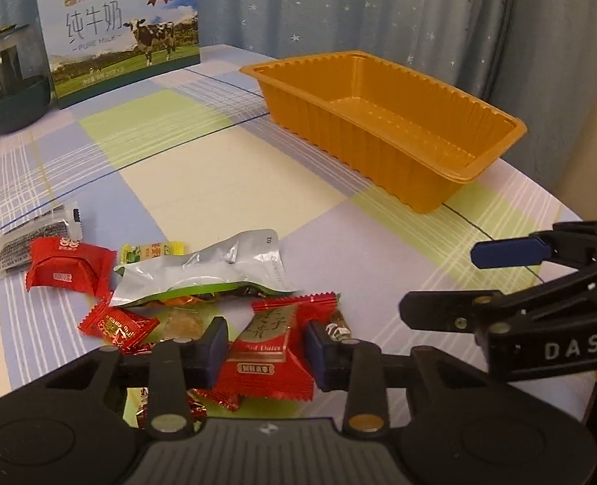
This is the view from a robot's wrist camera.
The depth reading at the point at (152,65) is 48 centimeters.
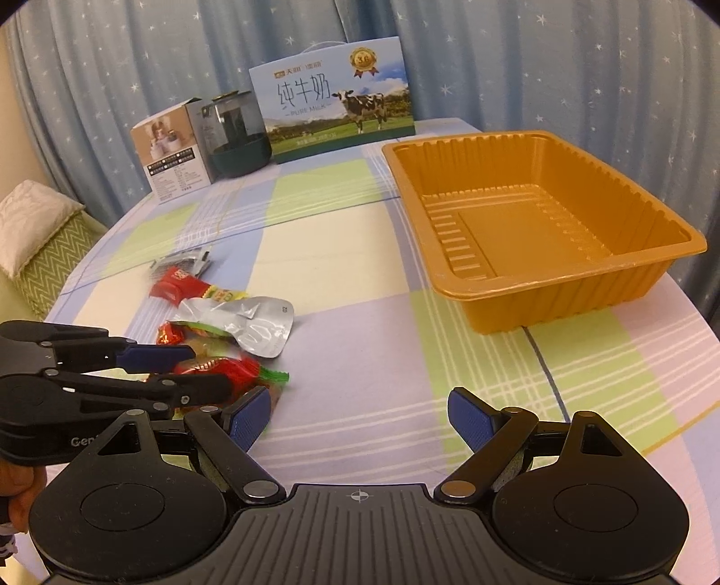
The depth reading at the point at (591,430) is 7 centimeters.
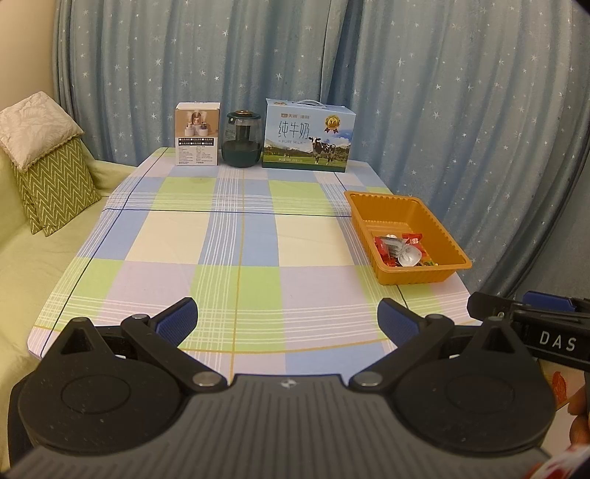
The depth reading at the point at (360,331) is 39 centimeters.
